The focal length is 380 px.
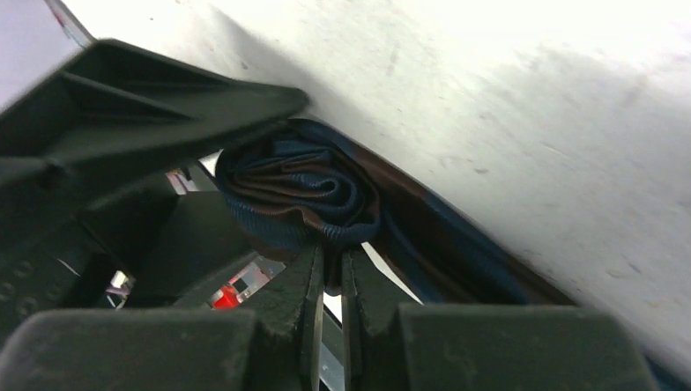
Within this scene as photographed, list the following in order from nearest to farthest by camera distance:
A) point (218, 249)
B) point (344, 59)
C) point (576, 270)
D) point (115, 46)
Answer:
point (576, 270)
point (344, 59)
point (115, 46)
point (218, 249)

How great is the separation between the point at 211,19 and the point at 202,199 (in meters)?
0.085

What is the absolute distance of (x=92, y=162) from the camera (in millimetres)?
108

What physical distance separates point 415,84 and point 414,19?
1.6 centimetres

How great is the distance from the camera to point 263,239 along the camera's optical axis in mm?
138

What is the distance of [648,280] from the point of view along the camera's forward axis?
7.9 cm

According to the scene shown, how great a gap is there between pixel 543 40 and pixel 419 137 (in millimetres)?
45

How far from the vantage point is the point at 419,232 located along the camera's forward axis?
0.406ft

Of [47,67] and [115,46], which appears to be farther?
[47,67]

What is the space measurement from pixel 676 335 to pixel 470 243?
0.157 feet

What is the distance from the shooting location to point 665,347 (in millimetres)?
85

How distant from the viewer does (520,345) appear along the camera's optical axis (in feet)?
0.103

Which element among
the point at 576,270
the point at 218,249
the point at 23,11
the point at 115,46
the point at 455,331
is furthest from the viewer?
the point at 23,11

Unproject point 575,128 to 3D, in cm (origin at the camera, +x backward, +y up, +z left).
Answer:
(-7.2, 1.3, -4.3)

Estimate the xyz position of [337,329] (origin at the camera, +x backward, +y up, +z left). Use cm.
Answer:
(-37.1, -13.1, 0.8)

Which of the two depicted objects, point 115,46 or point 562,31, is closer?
point 562,31

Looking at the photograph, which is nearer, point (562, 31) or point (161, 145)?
point (562, 31)

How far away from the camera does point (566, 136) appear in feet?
0.243

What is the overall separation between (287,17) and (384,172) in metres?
0.059

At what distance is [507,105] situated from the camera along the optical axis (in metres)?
0.080

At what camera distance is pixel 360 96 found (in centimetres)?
11.8

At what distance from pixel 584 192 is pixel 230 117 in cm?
10.6

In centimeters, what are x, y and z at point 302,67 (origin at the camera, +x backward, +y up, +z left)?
(-13.4, 4.5, 1.5)
